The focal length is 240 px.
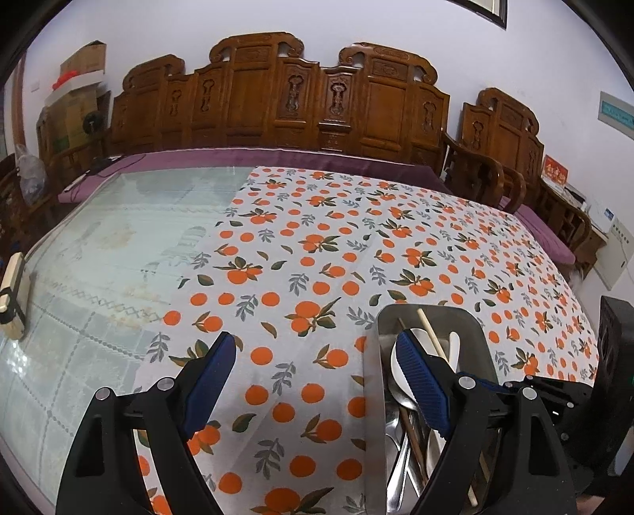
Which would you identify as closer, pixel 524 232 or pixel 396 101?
pixel 524 232

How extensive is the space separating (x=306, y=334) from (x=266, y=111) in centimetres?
120.5

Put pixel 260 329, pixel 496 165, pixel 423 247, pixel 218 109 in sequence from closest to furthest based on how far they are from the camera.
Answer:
pixel 260 329, pixel 423 247, pixel 496 165, pixel 218 109

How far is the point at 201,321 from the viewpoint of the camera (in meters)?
0.247

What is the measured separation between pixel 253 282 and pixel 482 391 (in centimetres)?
27.3

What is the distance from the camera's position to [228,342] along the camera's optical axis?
107 mm

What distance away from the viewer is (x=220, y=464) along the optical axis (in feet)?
0.470

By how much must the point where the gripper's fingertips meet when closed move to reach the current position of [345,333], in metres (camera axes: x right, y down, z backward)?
(0.032, 0.035, -0.127)

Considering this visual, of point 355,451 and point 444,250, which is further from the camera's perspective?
point 444,250

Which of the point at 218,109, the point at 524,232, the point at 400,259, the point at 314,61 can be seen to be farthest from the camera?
the point at 218,109

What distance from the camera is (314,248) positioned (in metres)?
0.359

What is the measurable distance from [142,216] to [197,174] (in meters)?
0.211

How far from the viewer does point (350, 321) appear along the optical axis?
0.889ft

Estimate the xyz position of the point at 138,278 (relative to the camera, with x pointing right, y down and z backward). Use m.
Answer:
(-0.257, 0.013, -0.285)

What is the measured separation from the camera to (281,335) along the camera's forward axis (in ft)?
0.817

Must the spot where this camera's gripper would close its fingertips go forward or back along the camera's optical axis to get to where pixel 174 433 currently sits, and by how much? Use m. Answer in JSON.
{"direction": "back", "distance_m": 0.081}

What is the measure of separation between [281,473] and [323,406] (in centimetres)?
7.5

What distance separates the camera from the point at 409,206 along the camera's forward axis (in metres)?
0.507

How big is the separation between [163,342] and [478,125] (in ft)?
5.237

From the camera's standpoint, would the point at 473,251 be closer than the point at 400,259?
No

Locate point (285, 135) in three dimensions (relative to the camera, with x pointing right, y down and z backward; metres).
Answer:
(-0.159, -0.679, -1.097)

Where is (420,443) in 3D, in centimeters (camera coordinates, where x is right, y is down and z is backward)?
(9.4, 15.7, -16.3)

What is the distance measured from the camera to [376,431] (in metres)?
0.153

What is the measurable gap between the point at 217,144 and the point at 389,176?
2.986 ft

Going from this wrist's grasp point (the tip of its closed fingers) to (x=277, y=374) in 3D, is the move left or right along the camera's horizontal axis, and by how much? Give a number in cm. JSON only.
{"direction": "left", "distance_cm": 3.7}

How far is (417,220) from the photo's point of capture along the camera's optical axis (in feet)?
1.516

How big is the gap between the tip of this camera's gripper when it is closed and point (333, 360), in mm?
119
